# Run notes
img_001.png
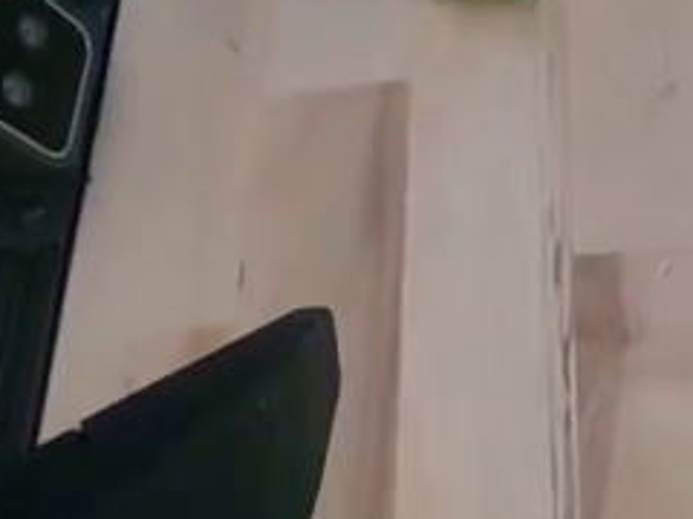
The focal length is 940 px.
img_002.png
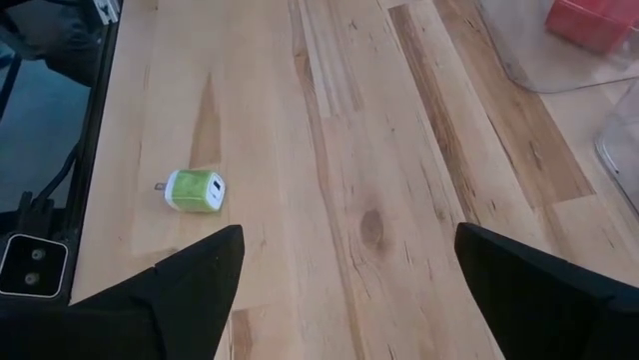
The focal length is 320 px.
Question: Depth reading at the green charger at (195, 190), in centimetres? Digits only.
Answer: 24.6

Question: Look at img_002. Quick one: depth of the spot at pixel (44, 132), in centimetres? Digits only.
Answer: 156.3

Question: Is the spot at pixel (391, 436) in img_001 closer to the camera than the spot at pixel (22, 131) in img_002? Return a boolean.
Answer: true

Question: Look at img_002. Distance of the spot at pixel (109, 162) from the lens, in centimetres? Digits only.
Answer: 31.1

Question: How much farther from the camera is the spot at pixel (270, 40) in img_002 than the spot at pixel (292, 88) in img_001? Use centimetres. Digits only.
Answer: 6.0

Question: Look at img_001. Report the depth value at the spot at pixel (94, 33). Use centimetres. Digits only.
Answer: 30.6

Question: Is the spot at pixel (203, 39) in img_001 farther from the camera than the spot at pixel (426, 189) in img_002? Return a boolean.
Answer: true

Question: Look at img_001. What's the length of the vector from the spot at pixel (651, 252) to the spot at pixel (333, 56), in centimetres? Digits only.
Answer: 11.1

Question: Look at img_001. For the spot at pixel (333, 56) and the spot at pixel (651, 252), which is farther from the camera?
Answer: spot at pixel (333, 56)

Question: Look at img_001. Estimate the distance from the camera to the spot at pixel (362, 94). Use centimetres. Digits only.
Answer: 27.1

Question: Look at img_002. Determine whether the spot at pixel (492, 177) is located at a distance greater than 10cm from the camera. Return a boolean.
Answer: true

